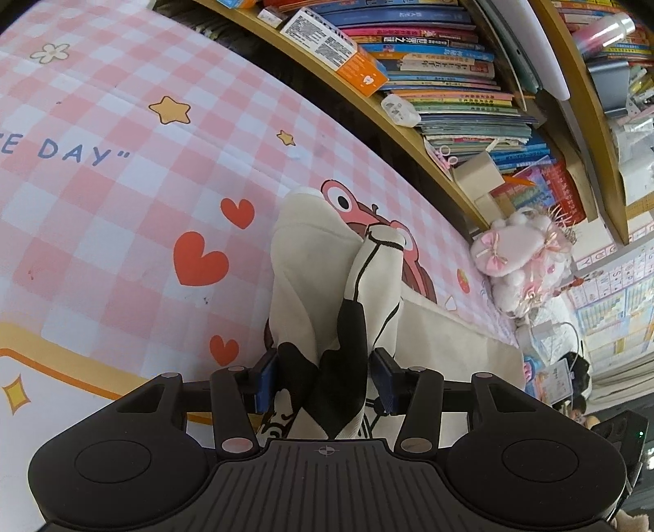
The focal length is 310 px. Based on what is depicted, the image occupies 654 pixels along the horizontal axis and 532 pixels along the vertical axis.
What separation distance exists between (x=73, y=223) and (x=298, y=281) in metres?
0.123

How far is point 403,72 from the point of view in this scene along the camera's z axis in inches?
14.07

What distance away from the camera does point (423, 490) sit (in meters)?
0.047

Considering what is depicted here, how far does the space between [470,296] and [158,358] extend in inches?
15.63

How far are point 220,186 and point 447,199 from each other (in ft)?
1.303

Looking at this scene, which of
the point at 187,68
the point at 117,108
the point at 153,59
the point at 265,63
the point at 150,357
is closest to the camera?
the point at 150,357

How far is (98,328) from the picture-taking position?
0.356 feet

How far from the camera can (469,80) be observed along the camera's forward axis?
1.131ft

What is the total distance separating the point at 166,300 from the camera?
5.40 inches

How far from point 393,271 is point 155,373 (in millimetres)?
125

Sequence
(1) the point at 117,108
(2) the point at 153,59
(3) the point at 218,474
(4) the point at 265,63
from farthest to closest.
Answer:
1. (4) the point at 265,63
2. (2) the point at 153,59
3. (1) the point at 117,108
4. (3) the point at 218,474

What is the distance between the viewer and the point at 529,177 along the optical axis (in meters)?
0.441

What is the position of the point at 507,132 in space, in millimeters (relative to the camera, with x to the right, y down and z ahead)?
(293, -244, 394)

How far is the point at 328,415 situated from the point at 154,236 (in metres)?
0.125

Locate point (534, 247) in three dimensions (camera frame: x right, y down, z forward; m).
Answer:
(0.336, -0.057, 0.413)

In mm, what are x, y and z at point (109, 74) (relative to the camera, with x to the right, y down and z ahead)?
(-167, -159, 147)

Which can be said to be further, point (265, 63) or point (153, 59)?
point (265, 63)

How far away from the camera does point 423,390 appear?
3.39 inches

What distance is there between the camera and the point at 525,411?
0.068 metres

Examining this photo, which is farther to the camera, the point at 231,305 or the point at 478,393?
the point at 231,305

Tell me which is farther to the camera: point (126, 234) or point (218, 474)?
point (126, 234)

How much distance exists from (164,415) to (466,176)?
0.500 metres

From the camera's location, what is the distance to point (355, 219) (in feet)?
0.899
